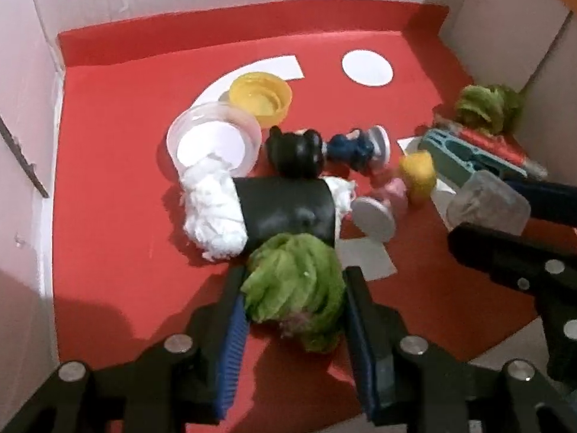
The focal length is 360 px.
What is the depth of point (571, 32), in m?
0.150
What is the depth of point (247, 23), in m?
0.197
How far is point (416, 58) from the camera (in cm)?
22.5
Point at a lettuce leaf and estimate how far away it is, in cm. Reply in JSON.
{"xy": [295, 289], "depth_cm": 10.2}
